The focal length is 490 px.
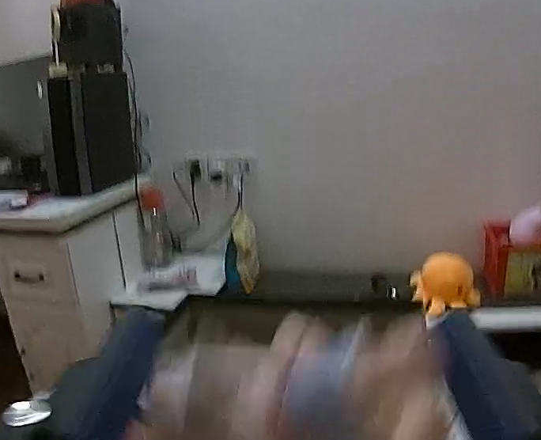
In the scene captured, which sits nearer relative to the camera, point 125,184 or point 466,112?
point 466,112

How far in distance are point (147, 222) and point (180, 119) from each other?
0.351 meters

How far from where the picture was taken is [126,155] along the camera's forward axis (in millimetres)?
1509

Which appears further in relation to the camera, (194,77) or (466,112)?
(194,77)

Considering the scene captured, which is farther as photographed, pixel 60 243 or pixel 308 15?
pixel 308 15

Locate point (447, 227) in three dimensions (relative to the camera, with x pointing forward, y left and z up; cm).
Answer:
(144.5, -54.6, -2.8)

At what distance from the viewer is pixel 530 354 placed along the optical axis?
110.7 cm

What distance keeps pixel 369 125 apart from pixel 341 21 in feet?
1.069

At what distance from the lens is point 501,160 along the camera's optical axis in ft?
4.442

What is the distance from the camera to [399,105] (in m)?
1.387

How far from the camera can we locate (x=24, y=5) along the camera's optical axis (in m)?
1.601

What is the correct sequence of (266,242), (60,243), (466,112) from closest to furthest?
(60,243) < (466,112) < (266,242)

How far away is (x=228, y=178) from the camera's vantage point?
1.556 metres

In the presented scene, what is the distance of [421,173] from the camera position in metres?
1.422

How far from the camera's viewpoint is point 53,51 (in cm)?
130.6

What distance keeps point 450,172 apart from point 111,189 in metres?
1.028

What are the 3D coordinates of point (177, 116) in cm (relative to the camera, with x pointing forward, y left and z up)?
(155.9, 30.7, 33.5)

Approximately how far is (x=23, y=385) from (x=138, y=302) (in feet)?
2.454

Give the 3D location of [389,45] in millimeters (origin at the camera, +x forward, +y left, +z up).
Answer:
(1347, -350, 513)

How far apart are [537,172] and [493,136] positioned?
7.31 inches

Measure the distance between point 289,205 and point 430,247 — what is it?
0.467 metres

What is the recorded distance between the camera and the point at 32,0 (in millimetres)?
1587

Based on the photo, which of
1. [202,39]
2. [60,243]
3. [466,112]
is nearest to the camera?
[60,243]
